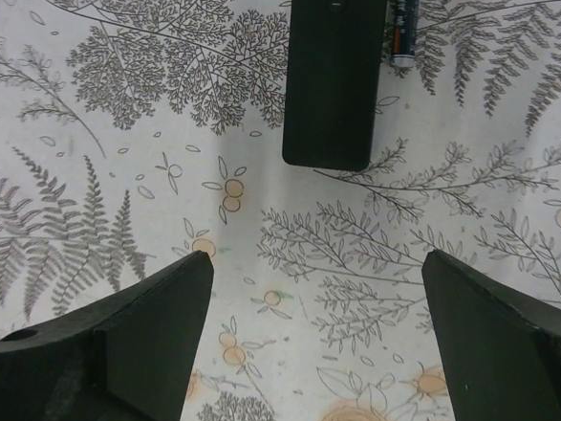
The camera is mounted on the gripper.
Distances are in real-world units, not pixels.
1. Can you measure pixel 211,245 to pixel 48,51? Round it. Reply in plain English.
The straight-line distance between pixel 211,245 and pixel 48,51 is 5 inches.
2. what is distance of pixel 48,51 to the camera
Round it. Reply in plain English.
Pixel 48,51 is at a depth of 8 inches.
3. distance camera pixel 211,245
Round it. Reply in plain English.
The z-distance from the camera to pixel 211,245 is 8 inches.
4. Could you tell me how far apart pixel 473,200 and pixel 366,300 really are? Round it. Reply in plain English.
A straight line from pixel 473,200 to pixel 366,300 would be 3 inches long.
5. Tell me the distance from the camera to pixel 366,300. Round it. Reply in plain English.
The camera is separated from pixel 366,300 by 8 inches.
6. Tell me how far into the scene pixel 55,86 sits, measured from the camera. Round it. Reply in plain English.
Measured from the camera, pixel 55,86 is 9 inches away.
7. Measure how far pixel 55,86 and pixel 192,2 are from each other. Round it. Reply in plain English.
The segment joining pixel 55,86 and pixel 192,2 has a length of 3 inches.
